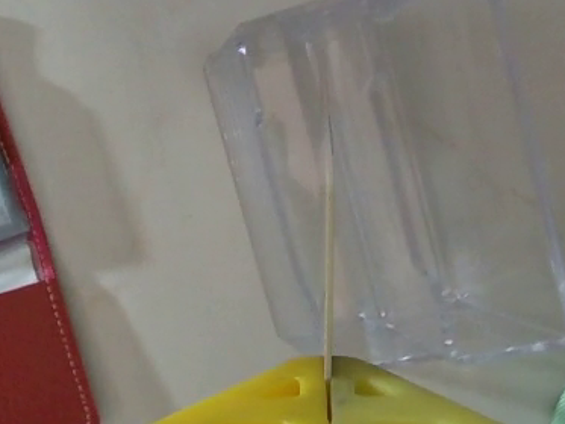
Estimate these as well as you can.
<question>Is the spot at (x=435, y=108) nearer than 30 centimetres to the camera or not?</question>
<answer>Yes</answer>
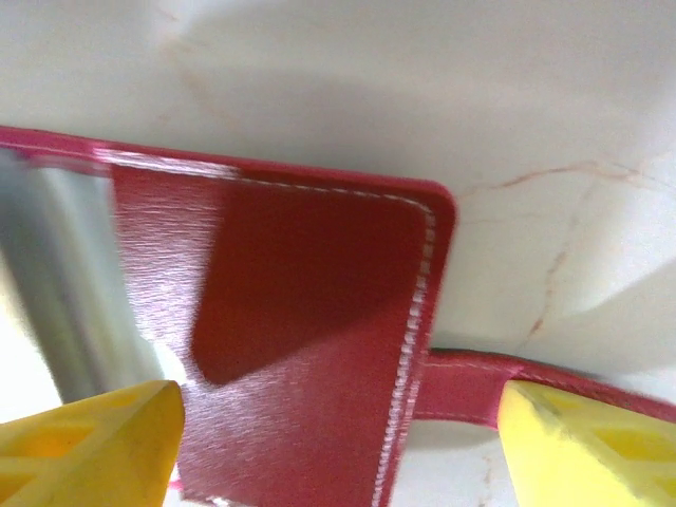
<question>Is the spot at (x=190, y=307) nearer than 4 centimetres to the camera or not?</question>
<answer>No</answer>
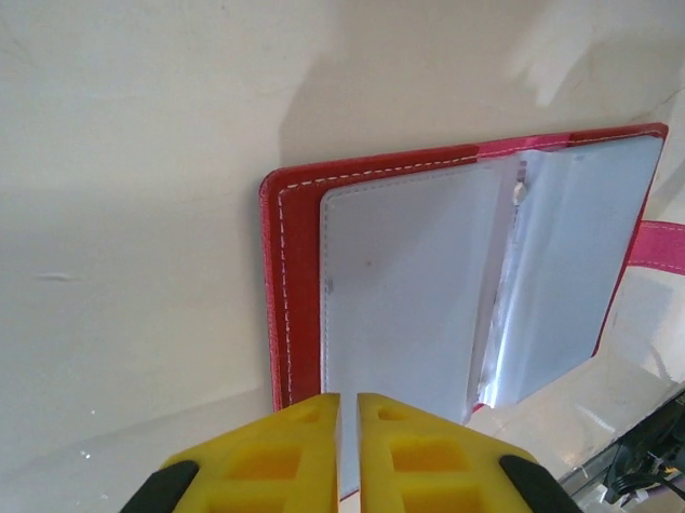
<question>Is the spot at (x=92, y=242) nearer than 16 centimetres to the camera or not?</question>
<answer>Yes</answer>
